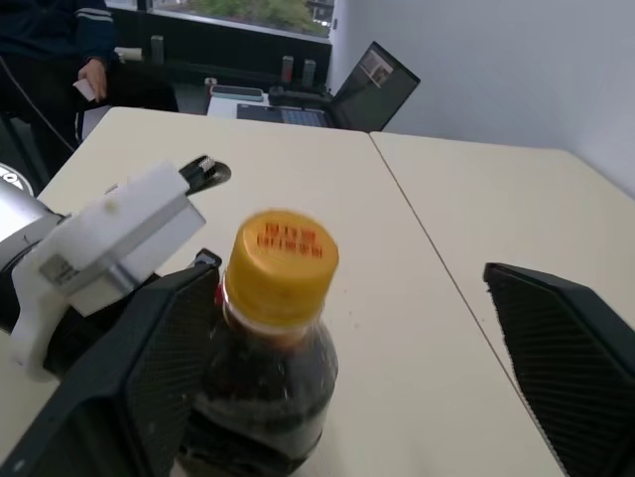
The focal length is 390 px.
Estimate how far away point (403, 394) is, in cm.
26.7
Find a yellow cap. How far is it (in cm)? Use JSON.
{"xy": [283, 260], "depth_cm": 9.3}
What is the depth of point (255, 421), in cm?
12.4
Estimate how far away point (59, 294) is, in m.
0.119
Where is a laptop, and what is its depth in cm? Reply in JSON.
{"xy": [380, 83], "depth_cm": 94.6}
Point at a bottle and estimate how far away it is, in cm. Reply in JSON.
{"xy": [261, 402], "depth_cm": 12.0}
